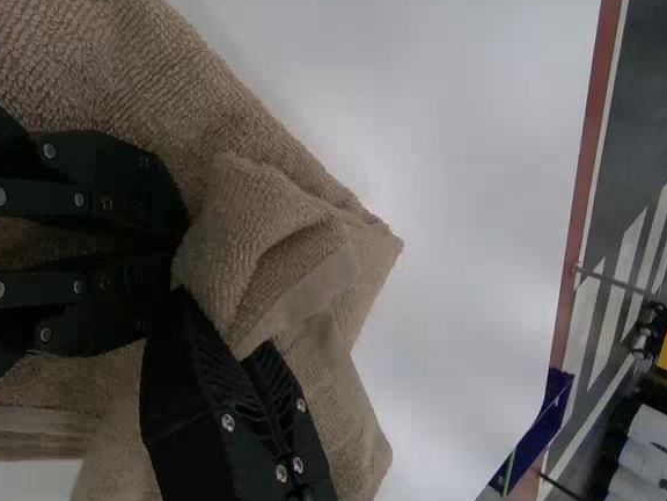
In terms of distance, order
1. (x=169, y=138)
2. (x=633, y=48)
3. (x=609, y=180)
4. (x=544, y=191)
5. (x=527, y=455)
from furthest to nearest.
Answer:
(x=609, y=180) > (x=633, y=48) > (x=527, y=455) > (x=544, y=191) > (x=169, y=138)

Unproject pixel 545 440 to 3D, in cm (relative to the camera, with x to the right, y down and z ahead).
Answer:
(101.9, 90.9, 217.4)

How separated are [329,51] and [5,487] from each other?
24.4 centimetres

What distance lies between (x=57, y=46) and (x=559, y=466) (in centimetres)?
690.5

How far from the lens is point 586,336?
14.333 feet

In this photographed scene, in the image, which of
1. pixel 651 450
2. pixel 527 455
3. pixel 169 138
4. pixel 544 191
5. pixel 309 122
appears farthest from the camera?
pixel 651 450

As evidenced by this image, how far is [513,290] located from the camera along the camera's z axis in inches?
19.89

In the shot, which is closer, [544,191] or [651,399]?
[544,191]

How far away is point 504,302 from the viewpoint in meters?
0.499

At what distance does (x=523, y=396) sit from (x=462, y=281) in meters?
0.351

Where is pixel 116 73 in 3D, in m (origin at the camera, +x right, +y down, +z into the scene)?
(-0.081, -0.066, 0.168)

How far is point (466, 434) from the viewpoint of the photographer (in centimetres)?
56.2

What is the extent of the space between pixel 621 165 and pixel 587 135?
0.873m

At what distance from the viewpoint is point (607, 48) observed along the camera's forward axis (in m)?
2.466

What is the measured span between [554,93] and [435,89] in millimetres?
179

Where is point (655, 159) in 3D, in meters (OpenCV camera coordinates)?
(2.858, -0.807, 3.959)

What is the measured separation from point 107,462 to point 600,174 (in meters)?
3.510

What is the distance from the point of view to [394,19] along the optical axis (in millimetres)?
253

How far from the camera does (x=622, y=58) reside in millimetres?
2674

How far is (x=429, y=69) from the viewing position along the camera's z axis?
11.28 inches

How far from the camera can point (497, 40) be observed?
326 millimetres

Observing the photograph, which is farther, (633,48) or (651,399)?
(651,399)

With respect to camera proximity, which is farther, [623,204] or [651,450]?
[651,450]
